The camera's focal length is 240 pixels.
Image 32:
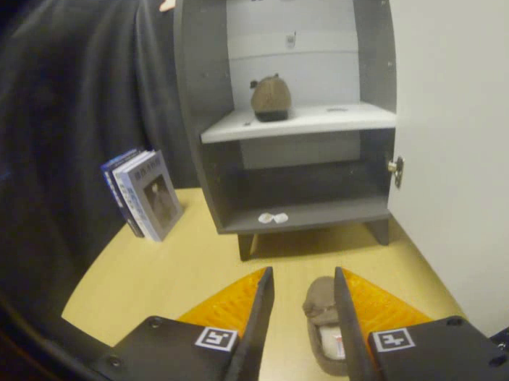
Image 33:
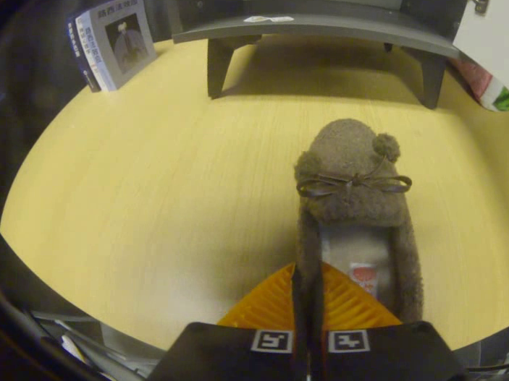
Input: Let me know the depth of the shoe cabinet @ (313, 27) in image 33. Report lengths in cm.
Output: As far as I can tell, the shoe cabinet @ (313, 27) in image 33 is 18.4 cm from the camera.
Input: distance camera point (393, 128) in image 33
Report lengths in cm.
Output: The z-distance from the camera to point (393, 128) in image 33 is 25.0 cm.
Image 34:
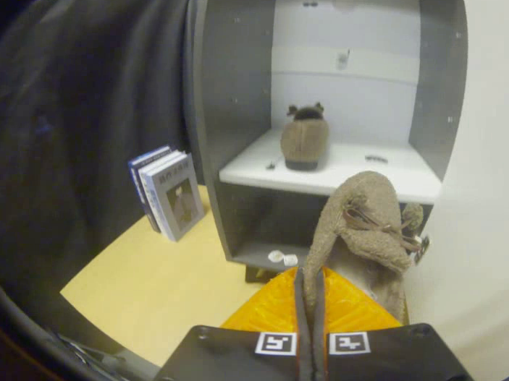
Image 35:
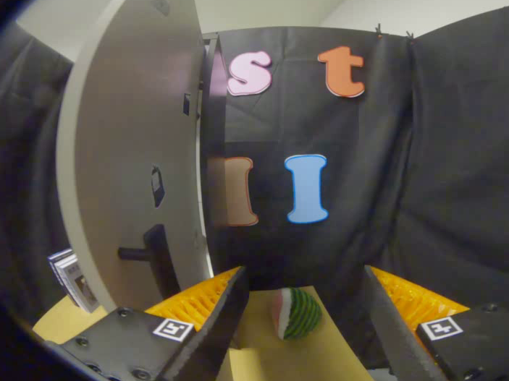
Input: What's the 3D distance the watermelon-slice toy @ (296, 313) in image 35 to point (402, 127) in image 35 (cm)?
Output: The segment joining the watermelon-slice toy @ (296, 313) in image 35 and point (402, 127) in image 35 has a length of 81.1 cm.
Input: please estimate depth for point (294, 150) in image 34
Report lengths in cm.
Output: The distance from the camera to point (294, 150) in image 34 is 31.5 cm.
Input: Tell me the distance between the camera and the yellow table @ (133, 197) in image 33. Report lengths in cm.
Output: Measured from the camera, the yellow table @ (133, 197) in image 33 is 25.0 cm away.
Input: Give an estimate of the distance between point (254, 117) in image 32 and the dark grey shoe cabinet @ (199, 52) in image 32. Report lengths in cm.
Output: The segment joining point (254, 117) in image 32 and the dark grey shoe cabinet @ (199, 52) in image 32 has a length of 18.1 cm.
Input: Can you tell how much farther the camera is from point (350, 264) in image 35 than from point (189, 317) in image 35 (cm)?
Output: Along the depth axis, point (350, 264) in image 35 lies beyond point (189, 317) in image 35 by 77.6 cm.
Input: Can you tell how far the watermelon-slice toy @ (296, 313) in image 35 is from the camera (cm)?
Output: Looking through the camera, the watermelon-slice toy @ (296, 313) in image 35 is about 64.1 cm away.
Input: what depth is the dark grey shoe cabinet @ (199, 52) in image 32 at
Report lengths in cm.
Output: The dark grey shoe cabinet @ (199, 52) in image 32 lies at roughly 34.0 cm from the camera.
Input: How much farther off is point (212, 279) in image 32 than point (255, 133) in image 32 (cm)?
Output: Point (212, 279) in image 32 is farther from the camera than point (255, 133) in image 32 by 12.6 cm.
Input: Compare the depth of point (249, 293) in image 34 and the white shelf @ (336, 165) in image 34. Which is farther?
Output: Of point (249, 293) in image 34 and the white shelf @ (336, 165) in image 34, the one sitting further away is point (249, 293) in image 34.
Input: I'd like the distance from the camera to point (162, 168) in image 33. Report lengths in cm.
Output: The distance between the lens and point (162, 168) in image 33 is 26.4 cm.
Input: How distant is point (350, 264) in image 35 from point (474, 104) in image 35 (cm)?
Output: As the crow flies, point (474, 104) in image 35 to point (350, 264) in image 35 is 81.8 cm.
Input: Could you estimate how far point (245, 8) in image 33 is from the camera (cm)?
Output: The distance between the lens and point (245, 8) in image 33 is 26.2 cm.
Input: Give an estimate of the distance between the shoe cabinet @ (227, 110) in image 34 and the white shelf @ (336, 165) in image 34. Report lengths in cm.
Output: The shoe cabinet @ (227, 110) in image 34 and the white shelf @ (336, 165) in image 34 are 19.3 cm apart.
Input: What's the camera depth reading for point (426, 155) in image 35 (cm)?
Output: Point (426, 155) in image 35 appears at a camera distance of 62.8 cm.
